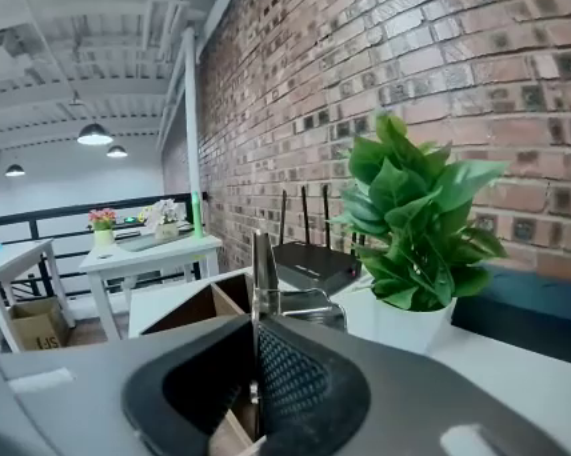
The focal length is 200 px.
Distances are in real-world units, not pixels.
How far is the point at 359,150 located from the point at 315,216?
531 mm

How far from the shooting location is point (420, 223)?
18.3cm

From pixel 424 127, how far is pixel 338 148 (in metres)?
0.255

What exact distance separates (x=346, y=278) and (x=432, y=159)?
1.052ft

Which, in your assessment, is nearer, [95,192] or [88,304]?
[88,304]

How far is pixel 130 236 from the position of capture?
0.900 m

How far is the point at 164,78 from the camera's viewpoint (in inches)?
90.48

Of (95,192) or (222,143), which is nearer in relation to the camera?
(222,143)

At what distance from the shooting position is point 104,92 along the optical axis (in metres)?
1.859

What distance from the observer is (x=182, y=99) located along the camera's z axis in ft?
7.234

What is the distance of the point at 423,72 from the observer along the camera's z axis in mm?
344

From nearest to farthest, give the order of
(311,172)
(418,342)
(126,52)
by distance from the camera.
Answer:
(418,342) < (311,172) < (126,52)

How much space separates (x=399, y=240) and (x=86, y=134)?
126.95 inches

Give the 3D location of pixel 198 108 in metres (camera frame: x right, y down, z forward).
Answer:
(-0.799, -1.131, 1.593)

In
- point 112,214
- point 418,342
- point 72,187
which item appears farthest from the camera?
point 72,187

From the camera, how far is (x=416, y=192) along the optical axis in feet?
0.571

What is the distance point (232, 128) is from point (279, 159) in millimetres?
522

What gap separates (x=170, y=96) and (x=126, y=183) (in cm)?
255.9

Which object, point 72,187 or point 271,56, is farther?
point 72,187

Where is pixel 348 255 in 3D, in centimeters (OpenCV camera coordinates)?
(16.6, 7.1, 51.7)

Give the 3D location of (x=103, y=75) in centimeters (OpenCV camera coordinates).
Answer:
(-248.9, -216.9, 168.1)

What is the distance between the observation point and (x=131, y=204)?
1.321m

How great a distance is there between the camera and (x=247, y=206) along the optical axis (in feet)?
3.637
